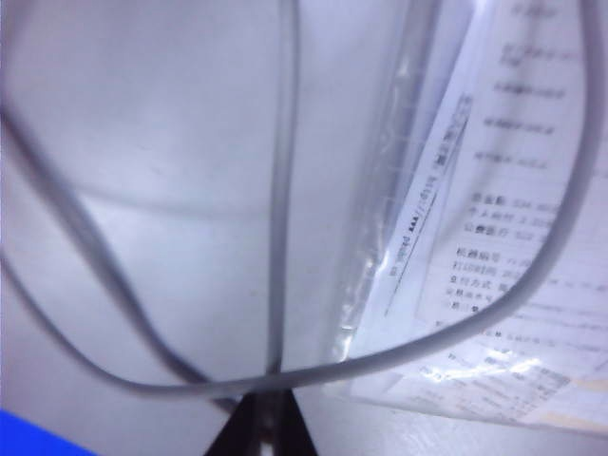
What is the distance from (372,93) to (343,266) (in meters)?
0.06

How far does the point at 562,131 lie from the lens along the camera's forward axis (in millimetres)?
131

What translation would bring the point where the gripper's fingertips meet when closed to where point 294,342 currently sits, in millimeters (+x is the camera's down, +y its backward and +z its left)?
(11, -83, -3)

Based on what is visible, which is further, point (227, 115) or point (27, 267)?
point (27, 267)

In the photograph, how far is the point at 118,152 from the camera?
0.15 meters

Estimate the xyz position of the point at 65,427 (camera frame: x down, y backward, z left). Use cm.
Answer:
(9.5, -20.4, 11.5)

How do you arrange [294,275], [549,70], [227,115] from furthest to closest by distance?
[294,275], [227,115], [549,70]

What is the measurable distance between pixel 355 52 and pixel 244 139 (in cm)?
4.6

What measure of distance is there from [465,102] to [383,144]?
1.12 inches

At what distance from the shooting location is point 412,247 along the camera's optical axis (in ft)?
0.49

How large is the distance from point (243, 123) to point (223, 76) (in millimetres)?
16

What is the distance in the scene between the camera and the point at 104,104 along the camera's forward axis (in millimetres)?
148

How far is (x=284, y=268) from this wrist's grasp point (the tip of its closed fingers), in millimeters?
73

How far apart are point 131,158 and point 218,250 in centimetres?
4.5

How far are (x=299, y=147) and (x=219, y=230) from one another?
0.04m

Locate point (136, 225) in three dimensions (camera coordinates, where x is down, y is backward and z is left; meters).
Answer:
(0.000, -0.164, 0.065)

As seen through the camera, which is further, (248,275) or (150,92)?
(248,275)

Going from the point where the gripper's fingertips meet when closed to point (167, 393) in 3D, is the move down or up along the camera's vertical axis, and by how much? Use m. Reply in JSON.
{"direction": "down", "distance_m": 0.037}

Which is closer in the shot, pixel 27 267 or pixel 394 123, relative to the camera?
pixel 394 123

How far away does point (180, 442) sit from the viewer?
203 millimetres

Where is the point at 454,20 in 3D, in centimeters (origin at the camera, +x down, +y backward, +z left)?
(-6.0, -12.7, -4.2)

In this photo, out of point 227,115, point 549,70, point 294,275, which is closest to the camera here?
point 549,70

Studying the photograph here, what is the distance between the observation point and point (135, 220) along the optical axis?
6.41 inches

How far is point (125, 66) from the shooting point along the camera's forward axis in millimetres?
143

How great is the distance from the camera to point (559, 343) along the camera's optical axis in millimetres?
157

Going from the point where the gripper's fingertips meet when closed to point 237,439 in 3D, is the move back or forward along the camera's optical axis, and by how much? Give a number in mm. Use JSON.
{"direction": "back", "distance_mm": 18}

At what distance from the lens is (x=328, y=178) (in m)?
0.15
